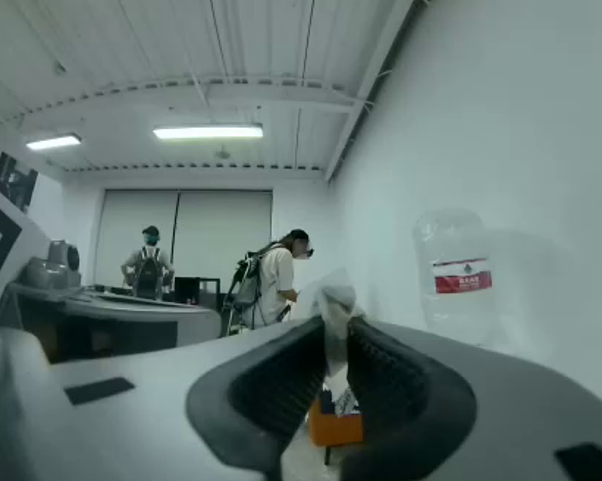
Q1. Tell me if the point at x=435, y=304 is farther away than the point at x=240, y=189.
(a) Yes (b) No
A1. b

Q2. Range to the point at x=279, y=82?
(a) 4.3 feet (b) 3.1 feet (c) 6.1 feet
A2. c

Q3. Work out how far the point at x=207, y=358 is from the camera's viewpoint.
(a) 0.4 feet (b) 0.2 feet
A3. b

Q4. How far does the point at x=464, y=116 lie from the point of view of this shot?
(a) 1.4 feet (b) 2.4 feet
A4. b

